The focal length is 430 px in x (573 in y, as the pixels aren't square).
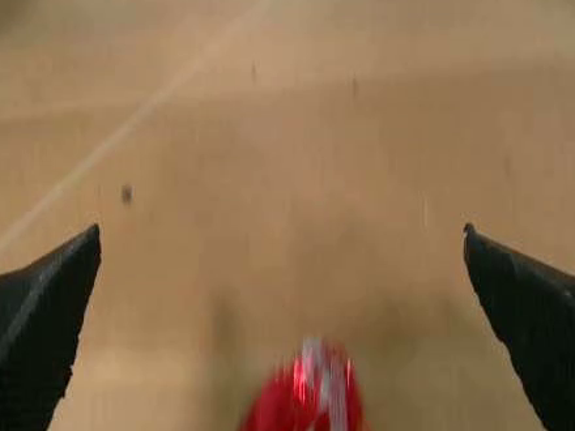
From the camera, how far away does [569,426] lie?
0.292ft

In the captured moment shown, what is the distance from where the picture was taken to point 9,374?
6.8 centimetres

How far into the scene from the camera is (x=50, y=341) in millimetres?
84

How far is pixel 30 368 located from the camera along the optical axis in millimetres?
75

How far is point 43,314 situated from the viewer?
0.08 meters

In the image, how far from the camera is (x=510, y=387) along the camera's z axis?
0.606 ft

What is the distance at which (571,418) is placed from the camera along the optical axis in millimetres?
88

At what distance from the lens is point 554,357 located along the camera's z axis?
0.09 meters
